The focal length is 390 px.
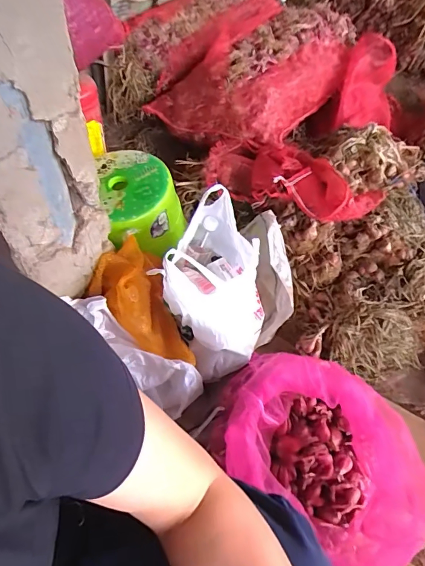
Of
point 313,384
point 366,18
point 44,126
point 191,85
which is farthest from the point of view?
point 366,18

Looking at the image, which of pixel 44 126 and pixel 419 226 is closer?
pixel 44 126

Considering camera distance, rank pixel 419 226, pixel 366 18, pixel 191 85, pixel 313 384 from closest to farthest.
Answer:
1. pixel 313 384
2. pixel 419 226
3. pixel 191 85
4. pixel 366 18

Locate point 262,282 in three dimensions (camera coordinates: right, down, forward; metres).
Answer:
(0.133, -0.002, 1.048)

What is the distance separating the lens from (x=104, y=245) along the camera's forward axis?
2.625ft

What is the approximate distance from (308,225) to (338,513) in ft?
2.08

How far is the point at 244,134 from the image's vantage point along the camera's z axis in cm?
112.7

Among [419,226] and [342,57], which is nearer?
[419,226]

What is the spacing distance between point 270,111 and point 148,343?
745 mm

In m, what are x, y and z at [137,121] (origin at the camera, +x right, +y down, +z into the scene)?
(-0.251, -0.544, 1.326)

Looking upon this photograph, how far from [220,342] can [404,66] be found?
5.238 feet

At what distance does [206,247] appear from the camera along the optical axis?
0.93m

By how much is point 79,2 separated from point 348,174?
2.304 ft

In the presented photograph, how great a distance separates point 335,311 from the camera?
37.49 inches

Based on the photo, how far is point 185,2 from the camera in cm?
127.8

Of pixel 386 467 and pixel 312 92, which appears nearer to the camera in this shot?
pixel 386 467

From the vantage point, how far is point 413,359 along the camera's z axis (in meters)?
0.92

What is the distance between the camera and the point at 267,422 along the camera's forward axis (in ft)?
2.04

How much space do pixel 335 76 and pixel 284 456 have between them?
1.24m

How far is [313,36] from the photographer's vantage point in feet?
4.30

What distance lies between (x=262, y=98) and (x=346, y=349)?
2.330 ft

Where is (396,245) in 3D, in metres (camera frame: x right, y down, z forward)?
(0.460, -0.093, 0.986)

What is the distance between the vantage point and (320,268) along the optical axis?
0.99m
